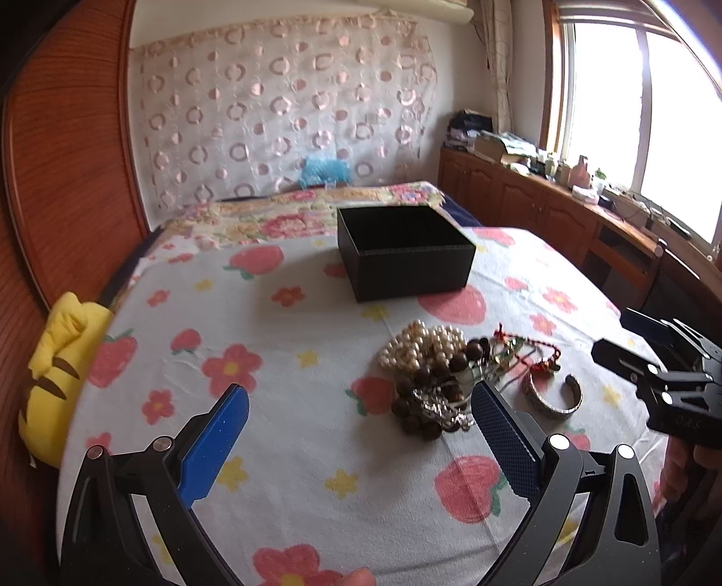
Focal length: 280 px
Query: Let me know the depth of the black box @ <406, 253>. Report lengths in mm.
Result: 252
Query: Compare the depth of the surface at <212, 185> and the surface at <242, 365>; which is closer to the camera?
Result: surface at <242, 365>
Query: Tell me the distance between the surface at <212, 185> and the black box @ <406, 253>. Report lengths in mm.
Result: 2084
